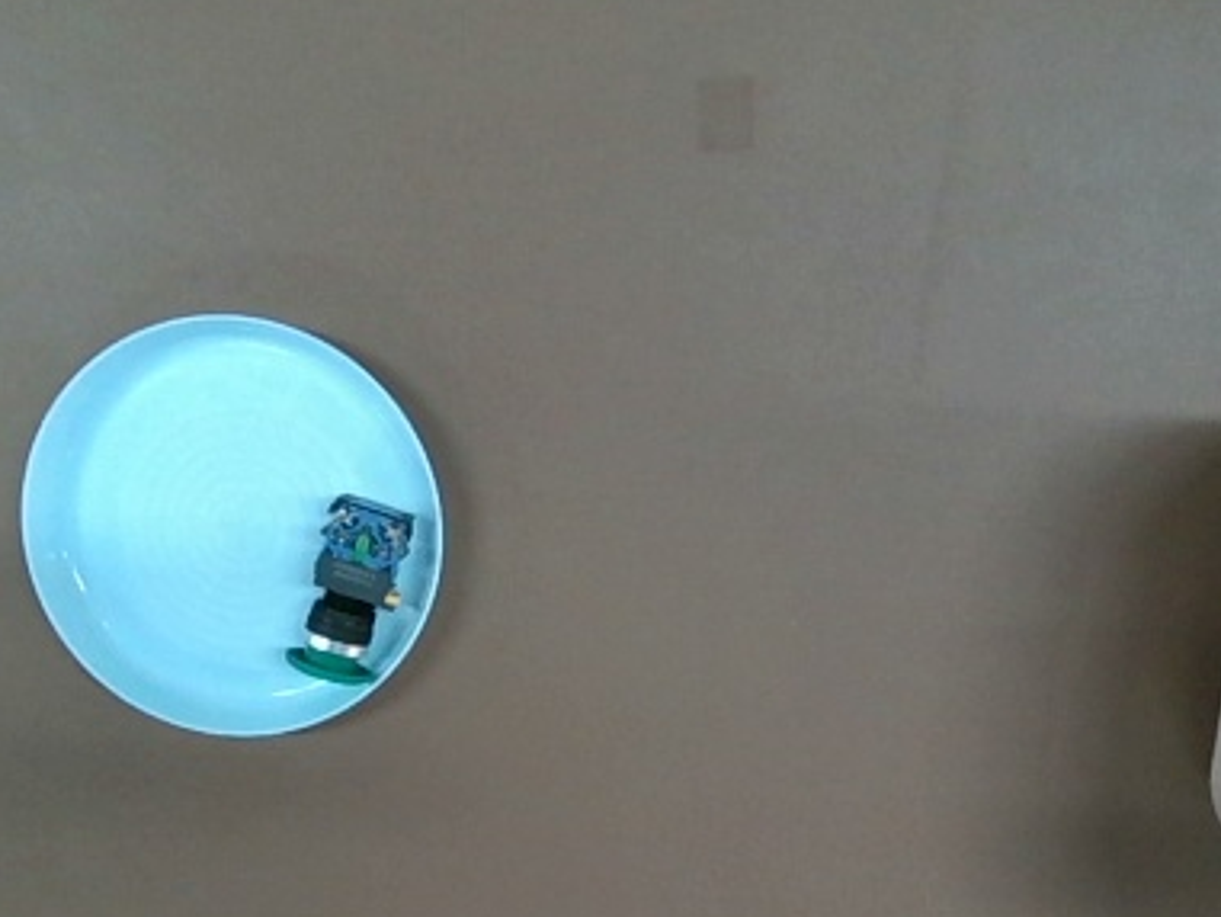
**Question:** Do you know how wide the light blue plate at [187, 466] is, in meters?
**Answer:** approx. 0.184 m

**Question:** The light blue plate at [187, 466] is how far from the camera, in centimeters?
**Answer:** approx. 54.7 cm

